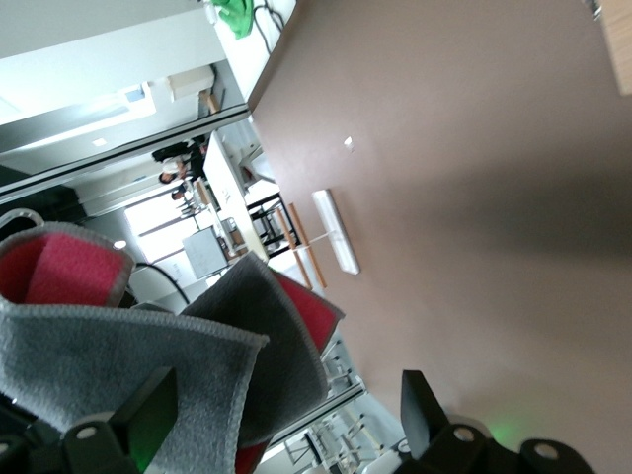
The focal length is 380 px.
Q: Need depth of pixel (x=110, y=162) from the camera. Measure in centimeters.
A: 116.0 centimeters
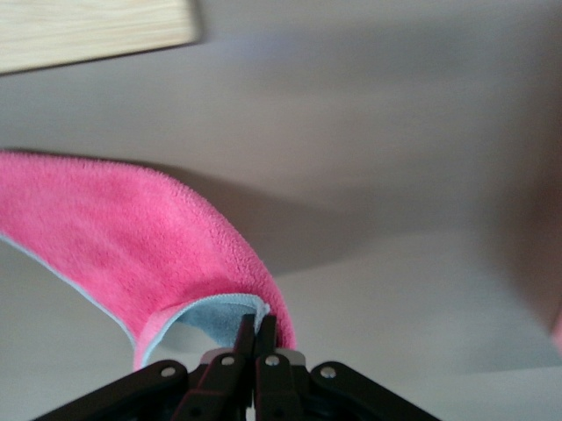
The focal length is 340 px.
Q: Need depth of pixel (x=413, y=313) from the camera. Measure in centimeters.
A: 30.5 centimeters
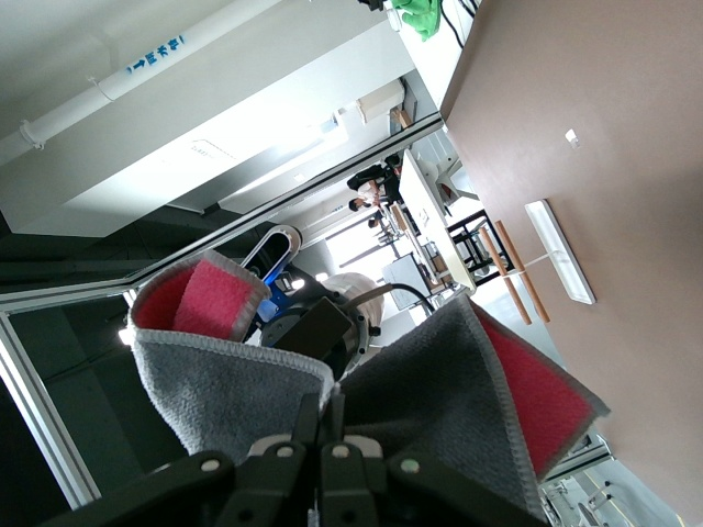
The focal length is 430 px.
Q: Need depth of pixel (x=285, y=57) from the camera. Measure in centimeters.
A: 248.9 centimeters
